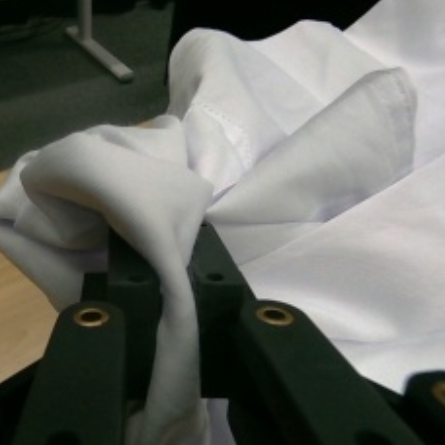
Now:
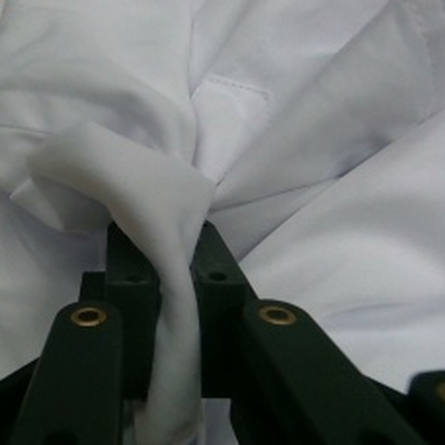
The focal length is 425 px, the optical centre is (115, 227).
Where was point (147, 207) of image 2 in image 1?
moved
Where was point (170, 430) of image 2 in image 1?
moved
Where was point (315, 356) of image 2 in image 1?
on the gripper
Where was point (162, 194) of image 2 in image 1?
moved
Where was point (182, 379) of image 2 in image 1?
moved
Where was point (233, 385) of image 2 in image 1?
on the gripper
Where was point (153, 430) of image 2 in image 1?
moved
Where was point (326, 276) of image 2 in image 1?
out of view
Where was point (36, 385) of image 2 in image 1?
on the gripper
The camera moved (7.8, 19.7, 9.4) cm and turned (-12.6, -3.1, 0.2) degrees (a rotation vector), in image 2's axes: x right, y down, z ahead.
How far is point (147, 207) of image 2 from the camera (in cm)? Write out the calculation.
Match in image 1: it moved, so can't triangulate
Estimated depth ≈ 8.8 cm
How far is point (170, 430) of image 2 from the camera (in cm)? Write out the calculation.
Match in image 1: it moved, so can't triangulate
Estimated depth ≈ 7.9 cm
